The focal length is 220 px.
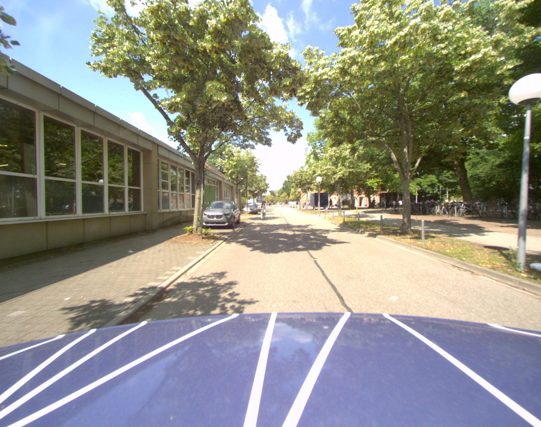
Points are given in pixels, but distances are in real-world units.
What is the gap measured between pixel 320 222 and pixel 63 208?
50.5 feet

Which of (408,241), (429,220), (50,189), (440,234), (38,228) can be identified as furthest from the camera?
(429,220)

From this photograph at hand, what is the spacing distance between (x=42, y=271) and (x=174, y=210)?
30.4 ft

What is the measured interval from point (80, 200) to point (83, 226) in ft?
2.88

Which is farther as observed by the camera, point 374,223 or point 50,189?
point 374,223

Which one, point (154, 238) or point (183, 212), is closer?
point (154, 238)

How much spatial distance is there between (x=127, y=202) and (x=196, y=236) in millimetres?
3719

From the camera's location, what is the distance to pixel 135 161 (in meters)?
11.0

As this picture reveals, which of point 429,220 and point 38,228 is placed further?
point 429,220

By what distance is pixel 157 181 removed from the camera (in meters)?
12.3

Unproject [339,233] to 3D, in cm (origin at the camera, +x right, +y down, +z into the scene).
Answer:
(375, 105, 1178)

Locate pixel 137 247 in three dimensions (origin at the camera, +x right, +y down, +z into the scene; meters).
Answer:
(-4.88, 1.25, 8.13)

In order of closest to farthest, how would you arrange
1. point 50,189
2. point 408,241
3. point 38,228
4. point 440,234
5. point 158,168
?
point 38,228 < point 50,189 < point 408,241 < point 440,234 < point 158,168

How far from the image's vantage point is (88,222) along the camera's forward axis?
7608 mm

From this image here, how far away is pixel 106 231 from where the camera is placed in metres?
8.52

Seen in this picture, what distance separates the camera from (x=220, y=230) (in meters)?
13.0

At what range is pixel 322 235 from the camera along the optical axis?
1076 cm

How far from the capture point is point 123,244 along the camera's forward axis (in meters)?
8.75

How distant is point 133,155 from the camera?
1080 cm

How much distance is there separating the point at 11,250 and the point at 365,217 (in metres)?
21.1

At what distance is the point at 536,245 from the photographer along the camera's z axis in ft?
23.0

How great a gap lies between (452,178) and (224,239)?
3729 cm

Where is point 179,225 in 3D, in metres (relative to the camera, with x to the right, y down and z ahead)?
(-6.20, 0.82, 14.93)
